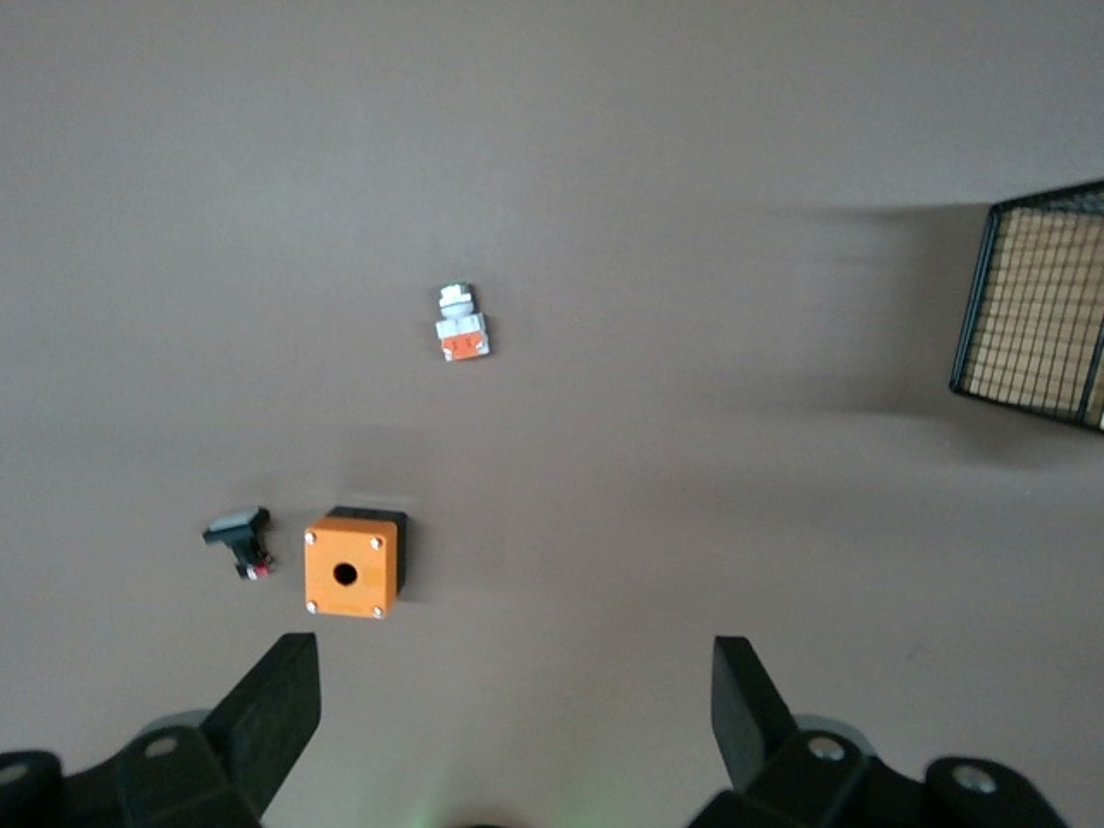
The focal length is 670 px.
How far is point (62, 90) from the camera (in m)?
0.57
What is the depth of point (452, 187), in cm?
56.7
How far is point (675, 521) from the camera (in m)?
0.61
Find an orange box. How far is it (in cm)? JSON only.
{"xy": [354, 551], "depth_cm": 57.0}
